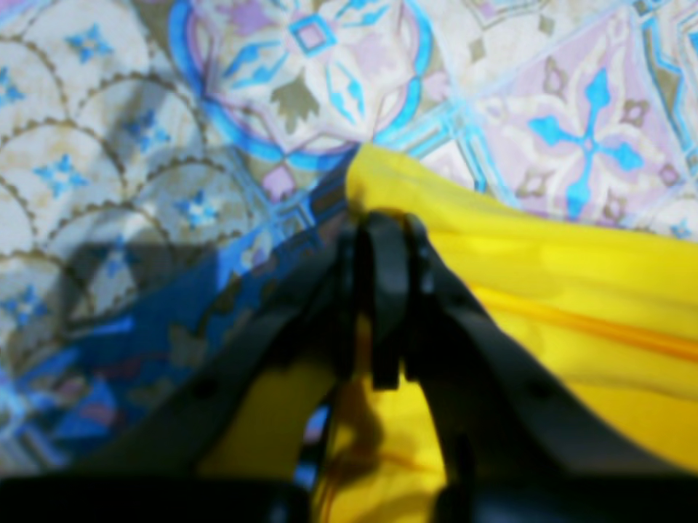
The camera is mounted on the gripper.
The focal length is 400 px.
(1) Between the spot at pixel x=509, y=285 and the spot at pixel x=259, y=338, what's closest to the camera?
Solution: the spot at pixel x=259, y=338
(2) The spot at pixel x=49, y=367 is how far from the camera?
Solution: 131 mm
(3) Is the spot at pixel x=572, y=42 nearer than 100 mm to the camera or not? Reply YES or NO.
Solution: NO
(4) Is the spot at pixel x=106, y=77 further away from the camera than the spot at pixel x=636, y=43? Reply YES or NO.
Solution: NO
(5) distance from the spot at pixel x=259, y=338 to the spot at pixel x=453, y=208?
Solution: 93 mm
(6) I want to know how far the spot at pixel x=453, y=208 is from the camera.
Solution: 143 mm
